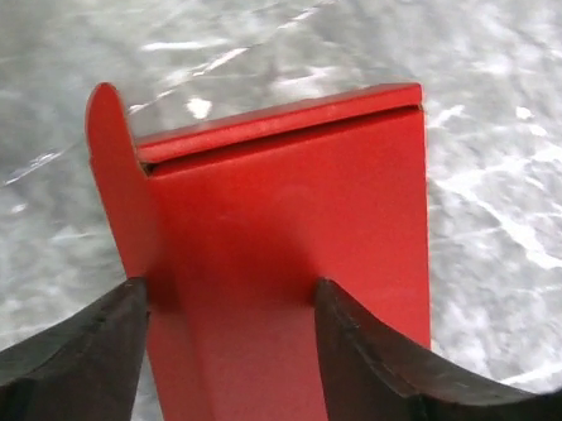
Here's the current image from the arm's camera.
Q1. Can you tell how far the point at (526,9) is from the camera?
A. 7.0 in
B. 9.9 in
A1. A

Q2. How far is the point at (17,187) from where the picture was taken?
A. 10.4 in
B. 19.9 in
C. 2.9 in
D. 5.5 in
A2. D

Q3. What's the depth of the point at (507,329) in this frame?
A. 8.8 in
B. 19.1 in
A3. A

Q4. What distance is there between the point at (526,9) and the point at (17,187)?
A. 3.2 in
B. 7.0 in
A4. B

